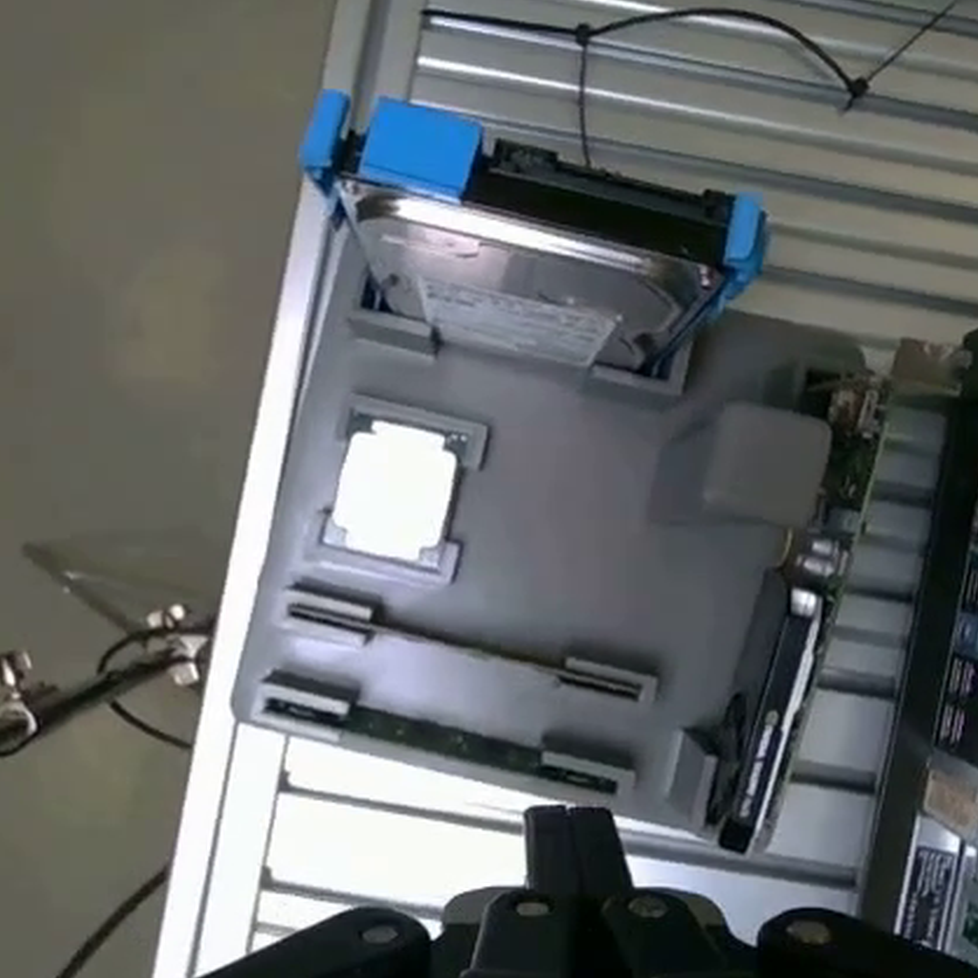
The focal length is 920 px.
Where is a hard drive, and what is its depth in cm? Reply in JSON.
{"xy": [534, 258], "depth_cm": 23.6}
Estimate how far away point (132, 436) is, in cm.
120.5
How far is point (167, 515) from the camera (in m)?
1.198
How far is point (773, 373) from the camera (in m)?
0.373
